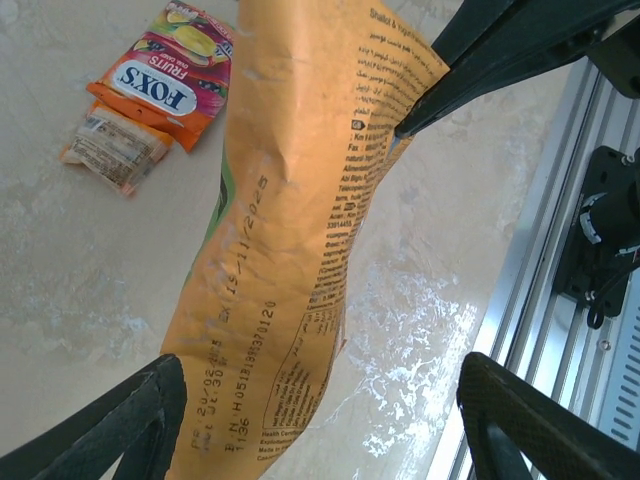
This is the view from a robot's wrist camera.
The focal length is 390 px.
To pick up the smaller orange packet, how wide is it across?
Around 84 millimetres.

